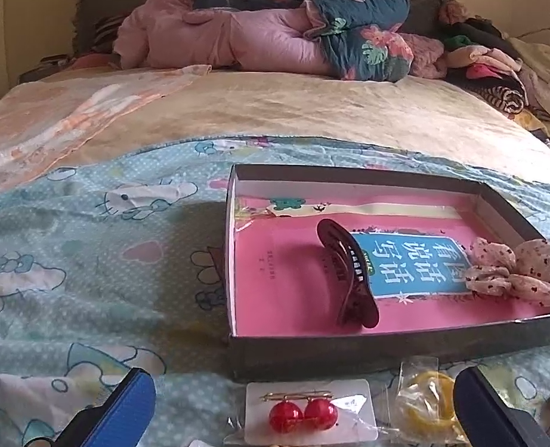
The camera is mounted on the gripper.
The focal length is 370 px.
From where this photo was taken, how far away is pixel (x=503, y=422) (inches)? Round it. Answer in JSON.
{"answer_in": 3}
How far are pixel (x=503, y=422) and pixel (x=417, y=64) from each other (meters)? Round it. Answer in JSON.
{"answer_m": 1.76}
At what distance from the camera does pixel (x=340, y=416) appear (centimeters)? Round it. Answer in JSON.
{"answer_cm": 17}
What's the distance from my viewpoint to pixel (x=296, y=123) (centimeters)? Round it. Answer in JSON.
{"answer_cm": 63}
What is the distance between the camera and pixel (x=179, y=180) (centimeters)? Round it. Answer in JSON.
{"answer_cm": 42}
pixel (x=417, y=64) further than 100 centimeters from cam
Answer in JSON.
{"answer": true}
